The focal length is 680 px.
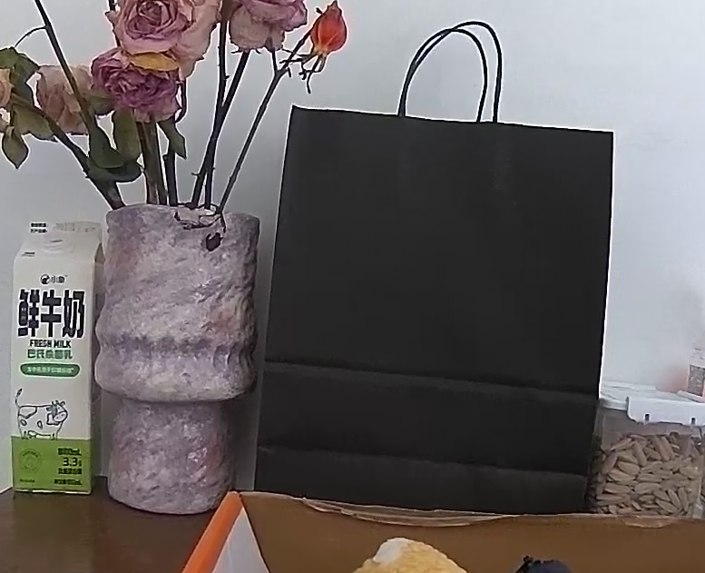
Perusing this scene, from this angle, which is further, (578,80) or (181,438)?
(578,80)

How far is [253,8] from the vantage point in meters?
0.44

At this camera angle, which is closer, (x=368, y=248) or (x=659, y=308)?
(x=368, y=248)

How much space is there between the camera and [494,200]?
0.50m

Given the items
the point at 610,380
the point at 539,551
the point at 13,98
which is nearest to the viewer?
the point at 539,551

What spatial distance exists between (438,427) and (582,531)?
163 millimetres

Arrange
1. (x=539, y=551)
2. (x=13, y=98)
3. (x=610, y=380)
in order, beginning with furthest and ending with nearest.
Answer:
(x=610, y=380), (x=13, y=98), (x=539, y=551)

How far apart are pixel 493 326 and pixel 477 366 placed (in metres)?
0.03

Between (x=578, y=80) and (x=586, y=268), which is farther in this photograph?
(x=578, y=80)

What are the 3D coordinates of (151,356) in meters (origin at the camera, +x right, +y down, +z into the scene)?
(-0.150, 0.050, 0.492)

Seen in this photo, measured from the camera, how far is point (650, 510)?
19.24 inches

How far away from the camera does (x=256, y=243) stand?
0.55 m

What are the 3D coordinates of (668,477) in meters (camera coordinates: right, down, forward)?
(0.256, 0.142, 0.486)

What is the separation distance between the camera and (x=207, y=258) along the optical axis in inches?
19.81

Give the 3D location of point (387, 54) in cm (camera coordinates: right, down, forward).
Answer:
(3.4, -22.0, 61.5)

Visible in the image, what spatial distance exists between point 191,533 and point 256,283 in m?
0.22

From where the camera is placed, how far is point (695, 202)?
1.972ft

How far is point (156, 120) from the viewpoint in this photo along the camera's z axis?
1.518 feet

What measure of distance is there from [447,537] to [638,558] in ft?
0.39

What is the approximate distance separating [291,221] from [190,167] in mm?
122

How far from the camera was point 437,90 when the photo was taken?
604mm

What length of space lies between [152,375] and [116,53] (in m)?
0.24

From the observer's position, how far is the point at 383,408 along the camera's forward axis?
497 mm
